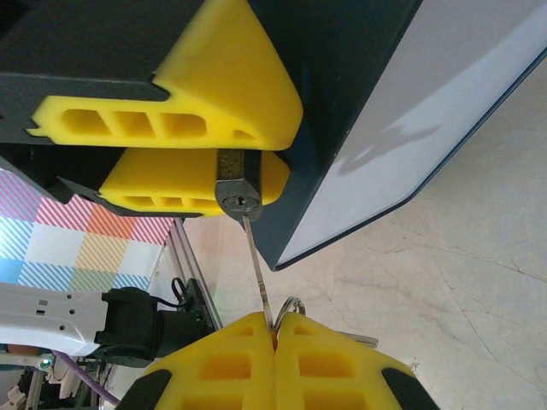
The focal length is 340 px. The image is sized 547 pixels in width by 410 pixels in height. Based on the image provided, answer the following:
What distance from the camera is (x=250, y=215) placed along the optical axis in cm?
10.6

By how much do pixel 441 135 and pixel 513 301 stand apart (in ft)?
0.342

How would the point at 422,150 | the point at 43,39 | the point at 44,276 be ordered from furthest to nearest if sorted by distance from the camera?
1. the point at 44,276
2. the point at 422,150
3. the point at 43,39

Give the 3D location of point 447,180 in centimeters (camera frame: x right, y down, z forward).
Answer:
(12.4, -1.8, 23.2)

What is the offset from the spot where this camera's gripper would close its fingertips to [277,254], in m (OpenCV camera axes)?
(0.002, -0.012, 0.066)

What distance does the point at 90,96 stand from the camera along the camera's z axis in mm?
69

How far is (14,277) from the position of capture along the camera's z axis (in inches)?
25.95

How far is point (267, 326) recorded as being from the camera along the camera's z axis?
82mm

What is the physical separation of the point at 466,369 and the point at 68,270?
28.95 inches

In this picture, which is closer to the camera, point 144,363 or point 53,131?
point 53,131

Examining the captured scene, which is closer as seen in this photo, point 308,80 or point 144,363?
point 308,80

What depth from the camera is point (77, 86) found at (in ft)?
0.218

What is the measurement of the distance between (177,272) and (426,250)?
0.508 meters

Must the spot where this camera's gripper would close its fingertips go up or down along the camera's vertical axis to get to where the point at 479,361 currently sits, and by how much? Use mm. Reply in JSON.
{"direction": "down", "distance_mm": 54}

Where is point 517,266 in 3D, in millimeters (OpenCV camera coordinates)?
(138, 34, 186)

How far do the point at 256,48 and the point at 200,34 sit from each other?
16 mm

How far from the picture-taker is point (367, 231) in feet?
0.925

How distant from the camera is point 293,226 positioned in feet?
0.457

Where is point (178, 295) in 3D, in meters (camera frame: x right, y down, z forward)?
(-0.150, 0.147, 0.552)

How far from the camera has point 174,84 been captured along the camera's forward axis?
0.068 meters

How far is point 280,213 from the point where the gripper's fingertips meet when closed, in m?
0.060

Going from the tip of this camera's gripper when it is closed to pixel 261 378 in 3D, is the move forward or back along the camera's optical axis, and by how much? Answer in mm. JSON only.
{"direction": "back", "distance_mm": 32}

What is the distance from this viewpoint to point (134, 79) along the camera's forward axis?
2.62 inches

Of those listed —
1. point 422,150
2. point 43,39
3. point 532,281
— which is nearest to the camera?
point 43,39

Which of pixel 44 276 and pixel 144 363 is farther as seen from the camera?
pixel 44 276

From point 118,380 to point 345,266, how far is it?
2.478ft

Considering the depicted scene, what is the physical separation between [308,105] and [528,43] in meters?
0.100
